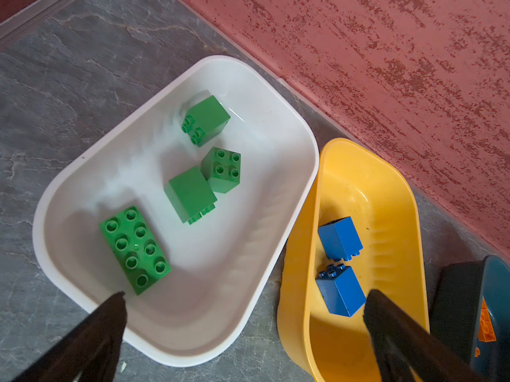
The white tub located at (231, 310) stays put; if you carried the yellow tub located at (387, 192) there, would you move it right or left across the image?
left

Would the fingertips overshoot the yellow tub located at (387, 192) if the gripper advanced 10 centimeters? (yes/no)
no

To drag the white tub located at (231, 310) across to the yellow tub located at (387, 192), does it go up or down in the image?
up

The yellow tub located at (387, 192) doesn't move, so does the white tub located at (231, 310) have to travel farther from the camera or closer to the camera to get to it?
farther

